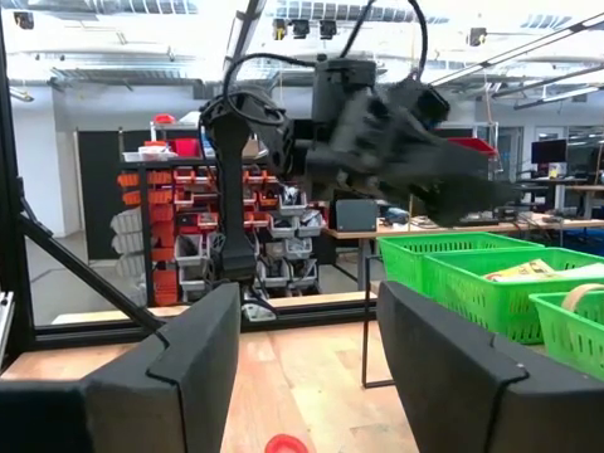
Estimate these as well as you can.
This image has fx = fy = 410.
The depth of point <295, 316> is 0.79 m.
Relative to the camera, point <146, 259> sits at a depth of 2.47 m.
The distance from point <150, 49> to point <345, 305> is 4.29 m.
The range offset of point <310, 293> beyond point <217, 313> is 2.46 m.
